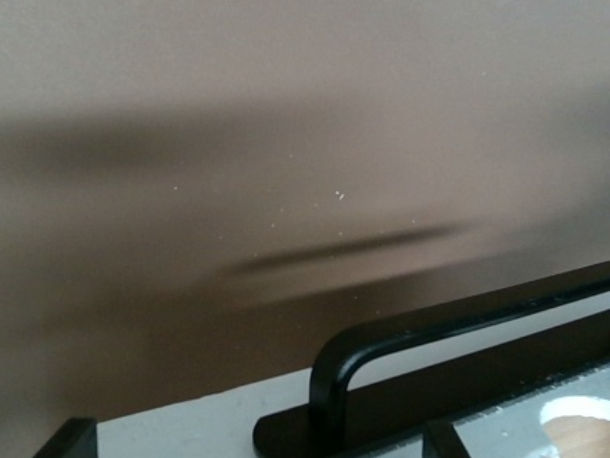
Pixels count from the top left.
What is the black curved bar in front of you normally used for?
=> Gripping to pull or lift something.
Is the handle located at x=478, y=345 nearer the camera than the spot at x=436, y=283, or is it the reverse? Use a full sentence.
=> Measured from the camera, the closer of the handle located at x=478, y=345 and the spot at x=436, y=283 is the handle located at x=478, y=345.
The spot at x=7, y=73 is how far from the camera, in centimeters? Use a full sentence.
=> The estimated depth of the spot at x=7, y=73 from the camera is 24.2 centimetres.
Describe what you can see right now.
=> I see a black handle mounted on a pale surface, close to a smooth brownish surface with small white specks and blurry dark reflections or shadows.
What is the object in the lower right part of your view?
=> It is a black bar-shaped handle on a matching black backing plate.
